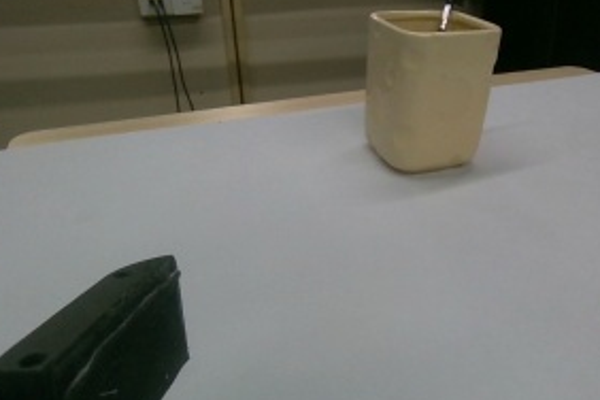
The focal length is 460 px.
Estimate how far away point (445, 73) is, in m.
0.327
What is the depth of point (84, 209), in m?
0.323
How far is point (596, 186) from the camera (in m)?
0.372
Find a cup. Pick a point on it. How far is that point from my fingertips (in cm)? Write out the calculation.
Where the fingertips would meet: pixel (391, 273), depth: about 11.4 cm
Cup: pixel (430, 64), depth: about 31.9 cm
Ahead = object depth - fingertip depth = 31.9 - 11.4 = 20.5 cm
Right of the fingertips: about 4.5 cm
Down from the fingertips: about -13.1 cm
Straight-line distance = sqrt(ahead^2 + right^2 + down^2) = sqrt(20.5^2 + 4.5^2 + (-13.1)^2) = 24.7 cm
